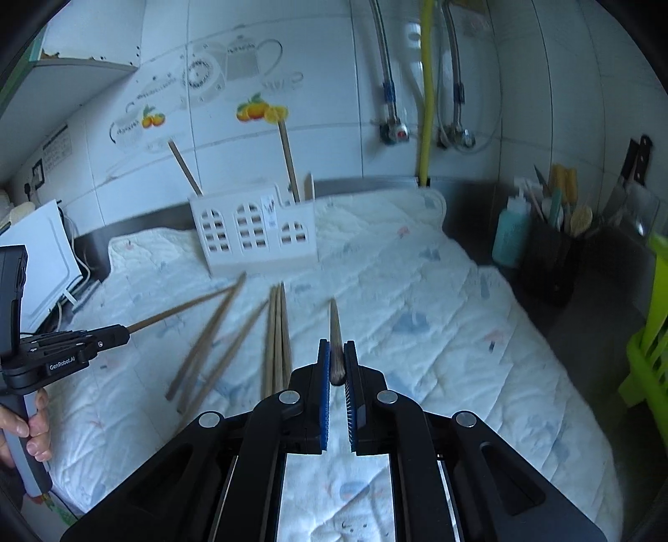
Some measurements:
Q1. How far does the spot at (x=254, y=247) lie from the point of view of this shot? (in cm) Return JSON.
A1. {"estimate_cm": 38.1}

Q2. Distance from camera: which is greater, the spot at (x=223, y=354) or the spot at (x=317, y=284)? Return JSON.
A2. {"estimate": "spot at (x=317, y=284)"}

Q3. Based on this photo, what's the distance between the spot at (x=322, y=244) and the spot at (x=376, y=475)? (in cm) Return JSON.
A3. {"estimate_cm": 39.2}

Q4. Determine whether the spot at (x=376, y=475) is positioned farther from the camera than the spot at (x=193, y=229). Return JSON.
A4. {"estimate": false}

